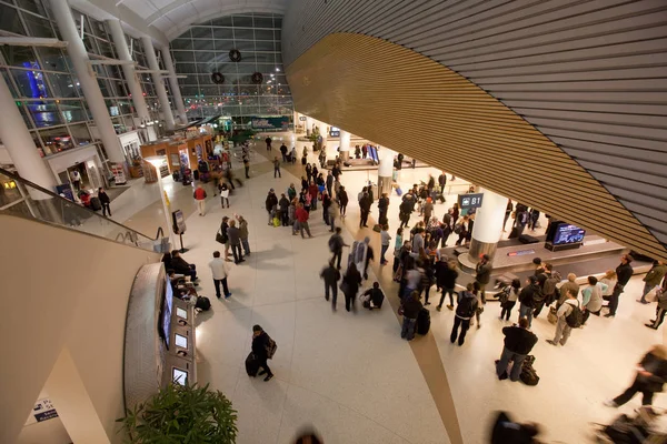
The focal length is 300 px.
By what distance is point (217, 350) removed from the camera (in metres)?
5.61

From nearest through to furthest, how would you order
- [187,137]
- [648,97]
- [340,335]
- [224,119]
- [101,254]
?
[648,97], [101,254], [340,335], [187,137], [224,119]

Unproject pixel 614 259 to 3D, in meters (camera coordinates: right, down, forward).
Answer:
(8.20, 1.09, 8.89)

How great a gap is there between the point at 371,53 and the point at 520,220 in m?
7.06

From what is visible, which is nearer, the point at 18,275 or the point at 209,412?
the point at 18,275

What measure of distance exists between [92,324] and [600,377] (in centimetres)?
748

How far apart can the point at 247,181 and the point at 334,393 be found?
13669mm

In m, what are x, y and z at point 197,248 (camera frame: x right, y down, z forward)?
(-4.19, 0.80, 9.38)

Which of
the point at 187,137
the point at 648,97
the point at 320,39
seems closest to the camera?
the point at 648,97

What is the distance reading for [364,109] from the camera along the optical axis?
36.5 ft

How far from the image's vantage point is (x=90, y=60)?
14180mm

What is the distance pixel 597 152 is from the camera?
3598 mm

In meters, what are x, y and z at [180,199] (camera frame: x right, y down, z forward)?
(-6.94, -1.03, 13.82)

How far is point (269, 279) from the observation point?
25.6ft

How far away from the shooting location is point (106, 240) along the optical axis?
160 inches

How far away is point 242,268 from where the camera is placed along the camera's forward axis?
8312 millimetres

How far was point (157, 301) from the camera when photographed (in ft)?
15.2

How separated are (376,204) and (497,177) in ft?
26.2

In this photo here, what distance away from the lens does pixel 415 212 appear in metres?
12.2

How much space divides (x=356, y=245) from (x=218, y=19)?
3312 cm

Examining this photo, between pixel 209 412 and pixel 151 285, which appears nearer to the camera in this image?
pixel 209 412

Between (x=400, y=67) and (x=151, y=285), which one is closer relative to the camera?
(x=151, y=285)

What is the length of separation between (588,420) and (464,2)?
6767 millimetres
